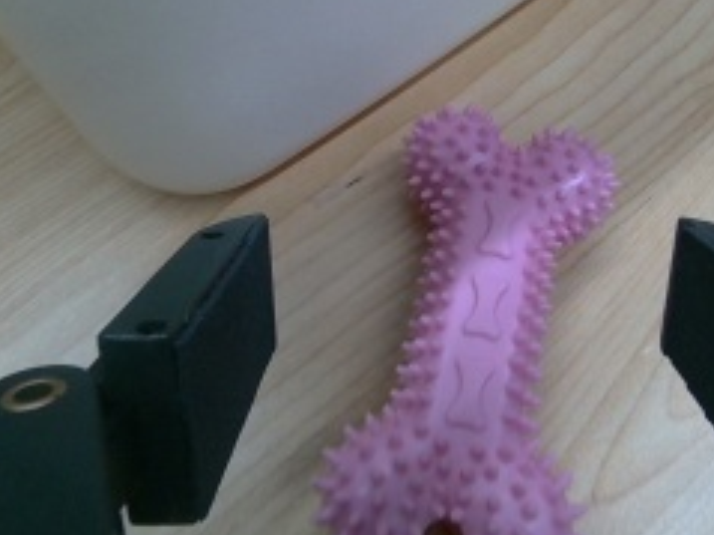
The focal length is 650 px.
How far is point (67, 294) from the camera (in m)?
0.174
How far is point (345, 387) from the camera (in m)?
0.169
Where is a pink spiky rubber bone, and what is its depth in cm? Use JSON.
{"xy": [443, 458], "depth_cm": 13.7}
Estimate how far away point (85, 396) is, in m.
0.067
